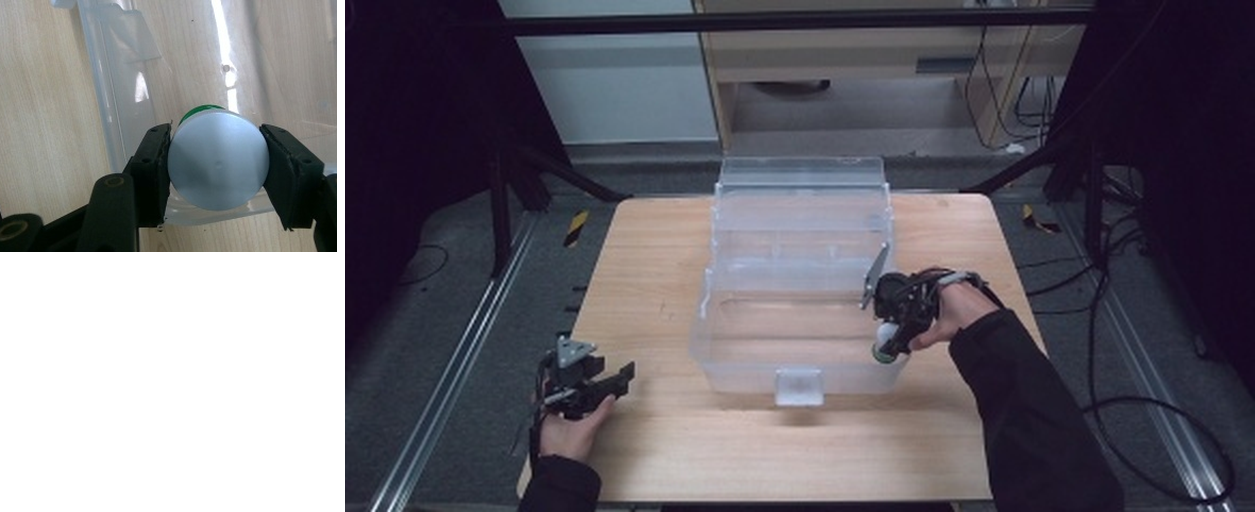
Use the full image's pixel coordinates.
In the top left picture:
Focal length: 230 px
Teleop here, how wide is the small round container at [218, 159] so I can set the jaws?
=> approx. 3.8 cm
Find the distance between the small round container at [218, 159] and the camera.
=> approx. 8.6 cm
